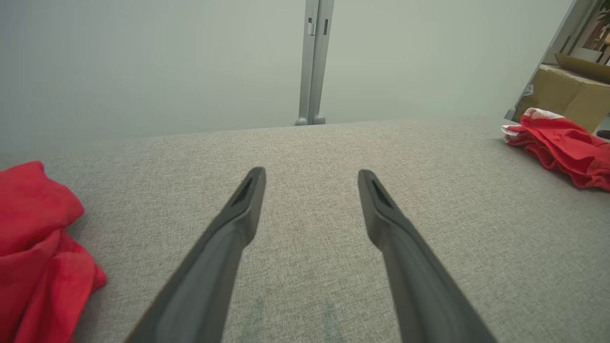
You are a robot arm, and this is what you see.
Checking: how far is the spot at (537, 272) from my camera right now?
About 6.8in.
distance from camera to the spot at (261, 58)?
21.1in or so.
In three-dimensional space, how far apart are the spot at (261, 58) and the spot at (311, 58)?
About 4.9in.
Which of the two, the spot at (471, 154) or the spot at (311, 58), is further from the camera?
That's the spot at (311, 58).
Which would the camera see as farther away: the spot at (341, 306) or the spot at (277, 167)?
That would be the spot at (277, 167).
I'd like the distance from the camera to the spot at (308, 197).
I'd say 8.5in.
